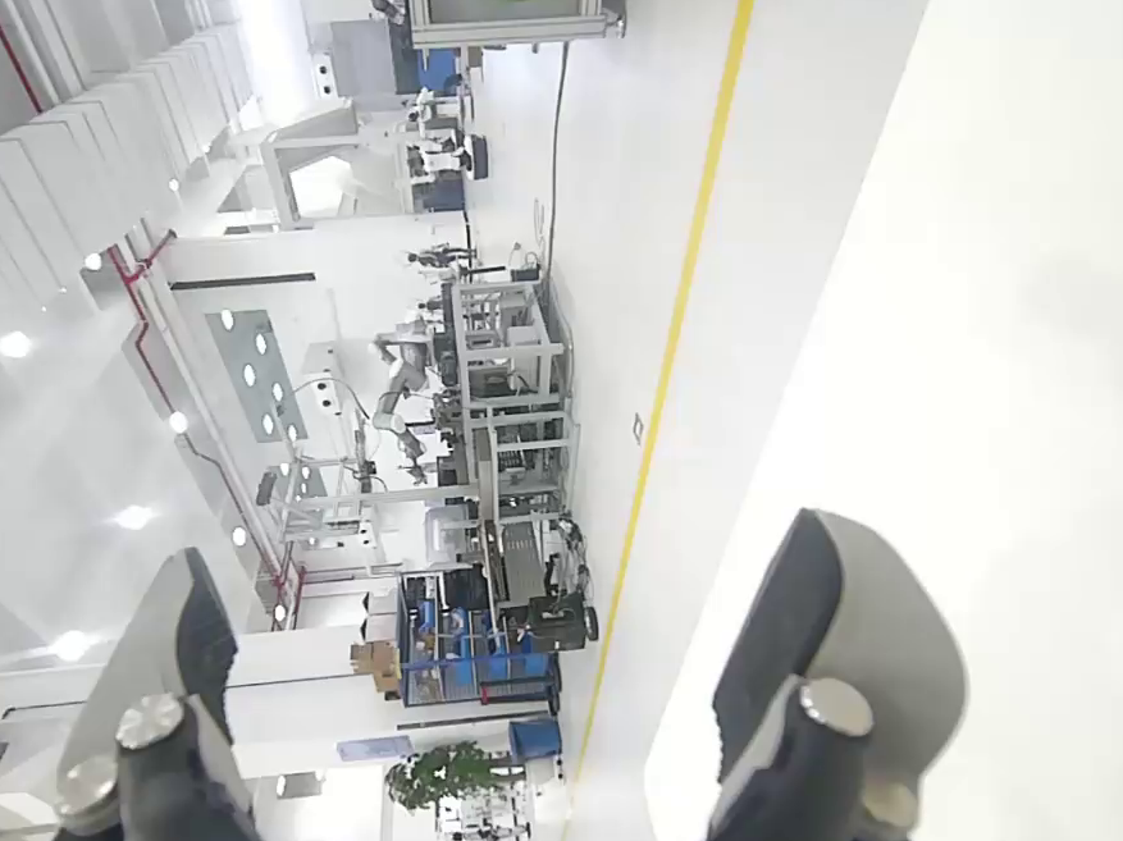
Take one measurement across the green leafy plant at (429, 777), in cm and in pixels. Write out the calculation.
Physical size: about 117.4 cm
Edge pixels: (388, 791), (493, 757)
Size in the image = sqrt((493 - 388)^2 + (791 - 757)^2) = 110 px
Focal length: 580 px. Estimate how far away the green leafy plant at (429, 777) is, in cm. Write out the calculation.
Distance = focal length * physical size / size in the image = 580 * 117.4 / 110 = 619.0 cm
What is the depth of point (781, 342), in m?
1.60
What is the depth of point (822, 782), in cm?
6.9
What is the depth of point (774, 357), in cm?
165.3
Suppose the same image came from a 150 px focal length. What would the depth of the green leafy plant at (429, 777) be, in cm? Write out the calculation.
Distance = focal length * physical size / size in the image = 150 * 117.4 / 110 = 160.1 cm
